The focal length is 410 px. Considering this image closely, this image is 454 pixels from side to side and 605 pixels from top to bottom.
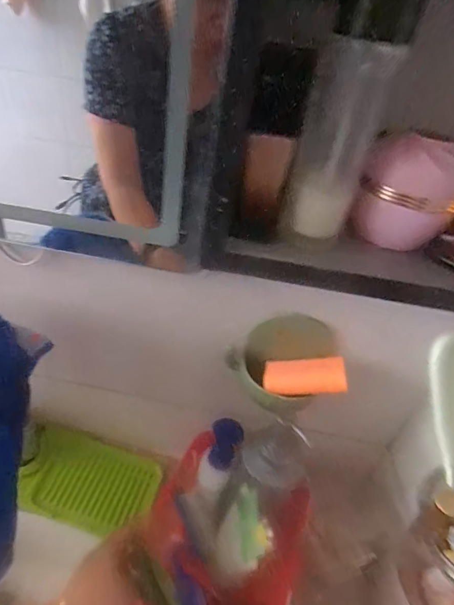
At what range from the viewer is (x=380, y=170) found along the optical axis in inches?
10.14

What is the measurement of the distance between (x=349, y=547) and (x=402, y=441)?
0.485 feet

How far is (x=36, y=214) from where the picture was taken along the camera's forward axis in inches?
14.25

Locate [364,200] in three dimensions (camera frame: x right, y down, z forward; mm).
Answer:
(88, -66, 267)

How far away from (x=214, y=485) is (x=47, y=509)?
9.27 inches

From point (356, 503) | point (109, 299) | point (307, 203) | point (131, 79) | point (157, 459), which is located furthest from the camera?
point (131, 79)

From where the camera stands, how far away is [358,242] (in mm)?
286

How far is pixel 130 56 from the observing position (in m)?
0.620

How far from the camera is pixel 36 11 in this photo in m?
1.992

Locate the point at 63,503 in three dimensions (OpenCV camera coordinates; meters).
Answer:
(-0.222, 0.271, 0.537)

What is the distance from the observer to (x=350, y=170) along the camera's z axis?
0.837 ft

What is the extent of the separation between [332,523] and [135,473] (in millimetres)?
274

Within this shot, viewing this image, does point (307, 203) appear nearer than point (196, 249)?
Yes

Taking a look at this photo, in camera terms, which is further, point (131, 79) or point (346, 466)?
point (131, 79)

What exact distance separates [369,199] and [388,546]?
17.54 inches

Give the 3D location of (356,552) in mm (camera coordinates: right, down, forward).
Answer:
(157, 307, 521)

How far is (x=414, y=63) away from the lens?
0.222 metres

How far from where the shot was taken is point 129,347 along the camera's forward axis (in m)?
0.502

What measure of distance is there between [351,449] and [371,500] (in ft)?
0.208

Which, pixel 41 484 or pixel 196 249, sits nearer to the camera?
pixel 196 249

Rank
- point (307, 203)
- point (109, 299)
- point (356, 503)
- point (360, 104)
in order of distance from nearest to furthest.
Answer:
point (360, 104) < point (307, 203) < point (109, 299) < point (356, 503)

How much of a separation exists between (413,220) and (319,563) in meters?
0.455

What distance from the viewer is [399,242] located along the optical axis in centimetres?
28.5
